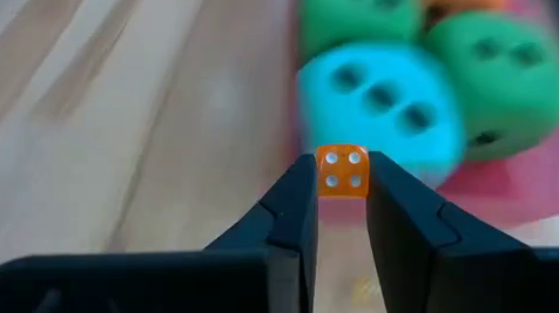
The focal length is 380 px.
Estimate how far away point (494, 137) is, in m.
0.25
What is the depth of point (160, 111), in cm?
27.9
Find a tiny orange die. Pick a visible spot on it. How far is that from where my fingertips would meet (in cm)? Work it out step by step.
Where the fingertips would meet: at (347, 175), depth ≈ 10.9 cm
Tiny orange die: at (341, 172), depth ≈ 10.0 cm
Forward = object depth - fingertip depth = 10.0 - 10.9 = -0.9 cm
Right of the fingertips ≈ -0.3 cm
Down from the fingertips ≈ -0.2 cm
Total distance = √(forward² + right² + down²) = √((-0.9)² + (-0.3)² + (-0.2)²) = 1.0 cm
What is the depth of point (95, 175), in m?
0.25
